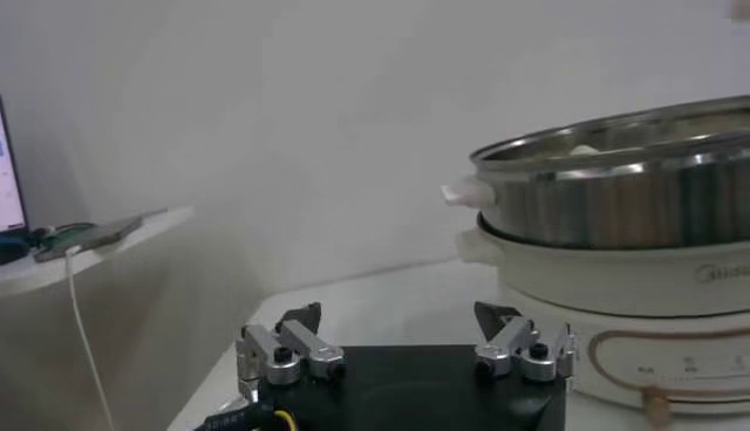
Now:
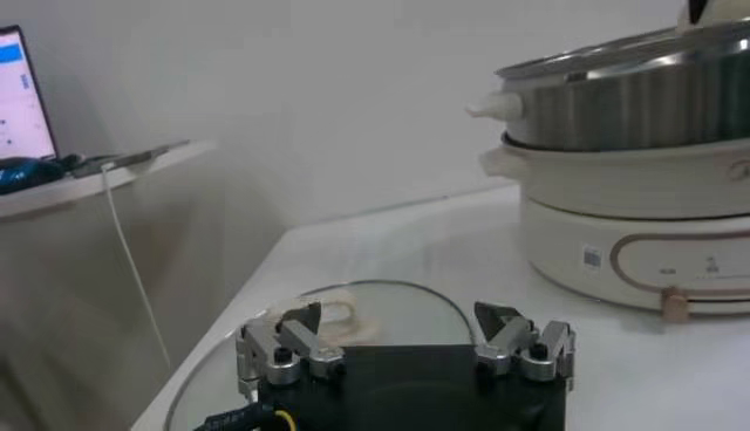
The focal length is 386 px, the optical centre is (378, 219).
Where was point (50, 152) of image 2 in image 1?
[19, 221]
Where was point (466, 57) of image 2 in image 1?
[444, 128]
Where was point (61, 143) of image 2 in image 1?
[32, 211]
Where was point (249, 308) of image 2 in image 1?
[219, 392]
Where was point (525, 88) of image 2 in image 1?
[497, 180]
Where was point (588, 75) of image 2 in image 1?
[556, 176]
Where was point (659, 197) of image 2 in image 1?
[632, 295]
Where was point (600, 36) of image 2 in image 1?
[569, 109]
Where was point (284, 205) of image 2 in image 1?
[263, 270]
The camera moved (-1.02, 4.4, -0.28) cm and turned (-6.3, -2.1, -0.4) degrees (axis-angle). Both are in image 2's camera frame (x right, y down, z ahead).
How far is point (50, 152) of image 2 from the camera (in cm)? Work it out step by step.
Match in image 1: (19, 221)
Lens distortion: small
With the camera's turn undone = (19, 221) rotated by (6.3, 2.1, 0.4) degrees = (43, 177)
Shift in y = 177 - 152 = 25 px
Pixels from centre = 177 - 219 = -42 px
Depth = (focal length * move down - pixels from centre * move ahead) / shift = (386 * 4.4 - (-42) * (-0.28)) / 25 = (1698.4 - 11.76) / 25 = 1686.64 / 25 = 67.5 cm
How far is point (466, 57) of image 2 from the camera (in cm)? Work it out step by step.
Match in image 1: (444, 128)
Lens distortion: small
With the camera's turn undone = (444, 128) rotated by (6.3, 2.1, 0.4) degrees = (462, 82)
Shift in y = 82 - 57 = 25 px
Pixels from centre = 82 - 219 = -137 px
Depth = (focal length * move down - pixels from centre * move ahead) / shift = (386 * 4.4 - (-137) * (-0.28)) / 25 = (1698.4 - 38.36) / 25 = 1660.04 / 25 = 66.4 cm
